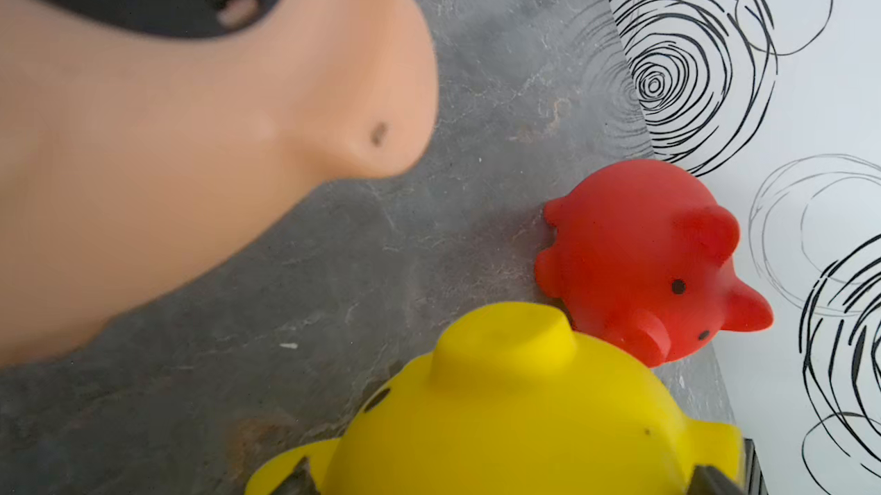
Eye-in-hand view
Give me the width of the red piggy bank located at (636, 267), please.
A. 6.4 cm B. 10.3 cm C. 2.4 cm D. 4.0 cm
B.
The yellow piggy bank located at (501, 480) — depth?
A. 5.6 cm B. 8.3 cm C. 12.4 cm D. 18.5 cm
B.
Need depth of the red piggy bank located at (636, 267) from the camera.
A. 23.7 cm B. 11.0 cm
A.
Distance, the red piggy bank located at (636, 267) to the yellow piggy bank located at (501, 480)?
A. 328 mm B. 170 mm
B.
